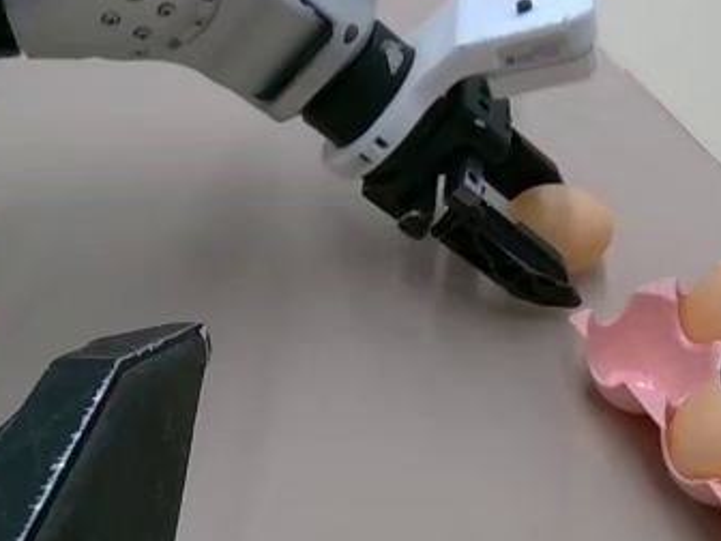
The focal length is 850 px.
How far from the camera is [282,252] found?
0.362 m

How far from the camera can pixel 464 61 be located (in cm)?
30.4

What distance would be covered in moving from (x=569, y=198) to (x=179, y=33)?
170 mm

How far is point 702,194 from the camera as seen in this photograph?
1.416 feet

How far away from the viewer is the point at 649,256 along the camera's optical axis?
0.390 meters

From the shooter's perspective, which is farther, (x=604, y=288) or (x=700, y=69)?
(x=700, y=69)

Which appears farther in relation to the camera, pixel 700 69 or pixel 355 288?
pixel 700 69

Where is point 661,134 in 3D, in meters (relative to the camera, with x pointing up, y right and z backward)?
(0.076, 0.169, -0.466)

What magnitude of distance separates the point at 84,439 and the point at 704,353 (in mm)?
290

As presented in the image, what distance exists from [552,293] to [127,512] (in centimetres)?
29.5

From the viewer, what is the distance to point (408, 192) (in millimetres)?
333

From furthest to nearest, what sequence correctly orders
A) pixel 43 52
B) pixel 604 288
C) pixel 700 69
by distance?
pixel 700 69
pixel 604 288
pixel 43 52

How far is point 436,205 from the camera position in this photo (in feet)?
1.100

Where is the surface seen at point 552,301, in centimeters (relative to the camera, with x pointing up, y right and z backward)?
(-1.3, 8.2, -35.4)

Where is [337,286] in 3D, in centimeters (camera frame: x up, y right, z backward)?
(-0.7, -0.9, -35.2)

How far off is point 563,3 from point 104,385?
0.264 metres

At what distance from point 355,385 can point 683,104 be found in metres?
0.295

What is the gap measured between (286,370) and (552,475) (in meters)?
0.106

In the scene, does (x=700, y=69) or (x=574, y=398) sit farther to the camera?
(x=700, y=69)

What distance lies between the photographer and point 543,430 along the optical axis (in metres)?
0.313

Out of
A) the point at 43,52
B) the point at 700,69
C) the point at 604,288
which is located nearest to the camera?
the point at 43,52

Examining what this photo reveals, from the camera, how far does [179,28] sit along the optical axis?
0.288 m

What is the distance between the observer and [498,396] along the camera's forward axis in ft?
1.058
